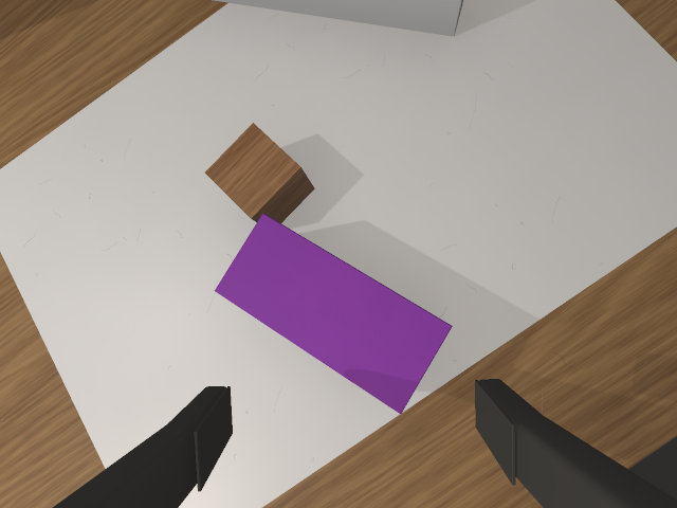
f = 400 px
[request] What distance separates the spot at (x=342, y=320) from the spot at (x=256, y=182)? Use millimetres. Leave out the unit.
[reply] 88
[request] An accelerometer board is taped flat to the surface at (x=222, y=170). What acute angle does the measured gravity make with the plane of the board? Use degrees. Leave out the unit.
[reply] 90
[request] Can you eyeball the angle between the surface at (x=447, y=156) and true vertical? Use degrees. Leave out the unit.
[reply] 90
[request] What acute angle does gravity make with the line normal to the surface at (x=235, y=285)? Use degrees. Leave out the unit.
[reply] 0
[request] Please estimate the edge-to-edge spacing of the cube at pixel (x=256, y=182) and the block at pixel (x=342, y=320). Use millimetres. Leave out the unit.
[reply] 10
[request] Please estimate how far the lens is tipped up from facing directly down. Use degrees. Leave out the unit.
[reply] 11
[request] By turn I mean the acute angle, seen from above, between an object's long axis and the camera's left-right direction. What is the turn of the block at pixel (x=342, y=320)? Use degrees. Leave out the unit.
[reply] 32
